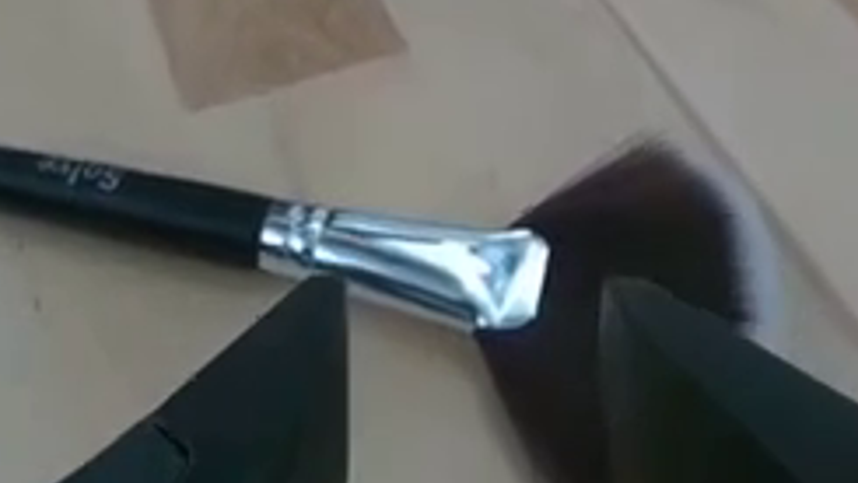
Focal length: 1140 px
To centre the fan-headed makeup brush @ column 649, row 222 in view, should the wrist camera pan right or left?
[a] left
[b] right
-> b
If someone behind the camera can't find the fan-headed makeup brush @ column 649, row 222, should I say check to the right or left of the silver ferrule @ column 453, row 274?
[a] left
[b] right
-> b
